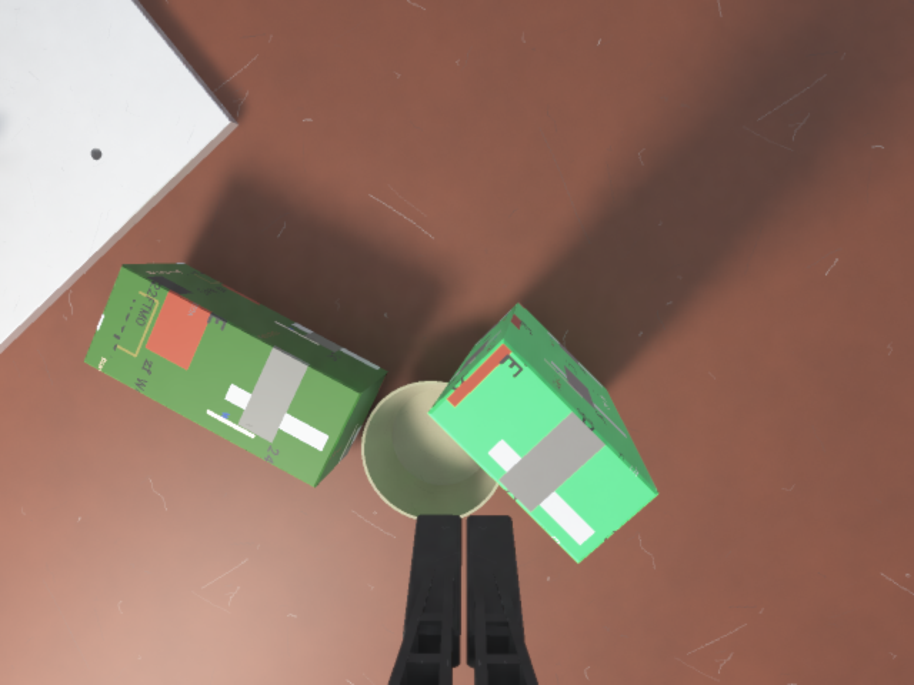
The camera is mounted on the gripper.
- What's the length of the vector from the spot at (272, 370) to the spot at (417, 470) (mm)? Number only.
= 86
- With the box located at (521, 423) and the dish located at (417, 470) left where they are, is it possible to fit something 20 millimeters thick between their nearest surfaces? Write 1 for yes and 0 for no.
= 0
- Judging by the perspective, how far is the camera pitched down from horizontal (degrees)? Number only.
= 79
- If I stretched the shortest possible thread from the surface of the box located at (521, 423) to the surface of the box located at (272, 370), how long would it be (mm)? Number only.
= 43
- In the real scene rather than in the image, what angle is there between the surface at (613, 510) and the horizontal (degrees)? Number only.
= 0
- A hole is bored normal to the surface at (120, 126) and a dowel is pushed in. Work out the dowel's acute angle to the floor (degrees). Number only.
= 90
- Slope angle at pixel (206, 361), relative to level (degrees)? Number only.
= 0
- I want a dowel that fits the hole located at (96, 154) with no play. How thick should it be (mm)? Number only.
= 6
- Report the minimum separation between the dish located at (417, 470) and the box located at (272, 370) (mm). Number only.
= 5
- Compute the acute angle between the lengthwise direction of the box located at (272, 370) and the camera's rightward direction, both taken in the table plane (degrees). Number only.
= 27
